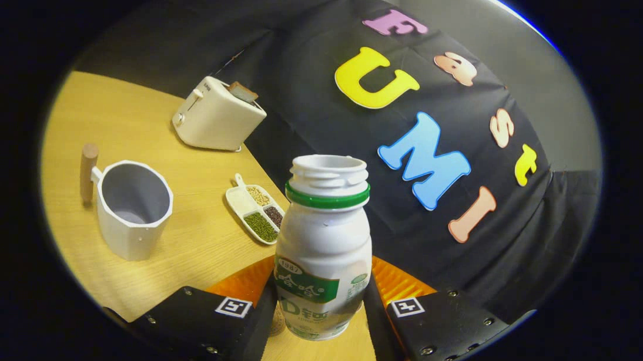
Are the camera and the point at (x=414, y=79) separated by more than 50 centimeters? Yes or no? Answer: Yes.
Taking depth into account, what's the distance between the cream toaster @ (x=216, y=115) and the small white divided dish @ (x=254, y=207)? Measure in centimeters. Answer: The vector from the cream toaster @ (x=216, y=115) to the small white divided dish @ (x=254, y=207) has a length of 24.7 centimeters.
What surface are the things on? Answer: A light wooden table
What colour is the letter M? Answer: Blue
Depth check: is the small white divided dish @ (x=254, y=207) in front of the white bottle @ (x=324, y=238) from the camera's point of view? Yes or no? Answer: No.
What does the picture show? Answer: A gripper holds an open white bottle over a table with a toaster, a mug and a divided dish, beside a black cloth with colourful letters.
